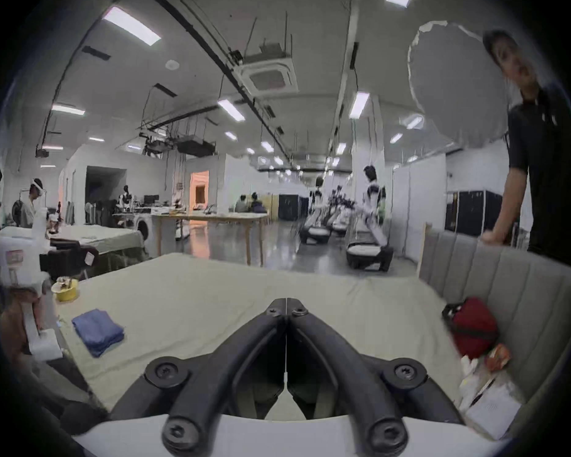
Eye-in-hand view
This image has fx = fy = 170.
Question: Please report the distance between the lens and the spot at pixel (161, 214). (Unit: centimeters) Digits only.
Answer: 225.1

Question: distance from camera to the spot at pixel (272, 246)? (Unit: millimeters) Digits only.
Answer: 3851

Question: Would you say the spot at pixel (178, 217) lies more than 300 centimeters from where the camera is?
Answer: No

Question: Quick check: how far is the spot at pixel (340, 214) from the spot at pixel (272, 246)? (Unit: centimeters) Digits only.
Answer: 236.1

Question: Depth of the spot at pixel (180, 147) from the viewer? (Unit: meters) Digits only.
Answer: 5.811

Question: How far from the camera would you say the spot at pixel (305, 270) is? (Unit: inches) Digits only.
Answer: 96.1

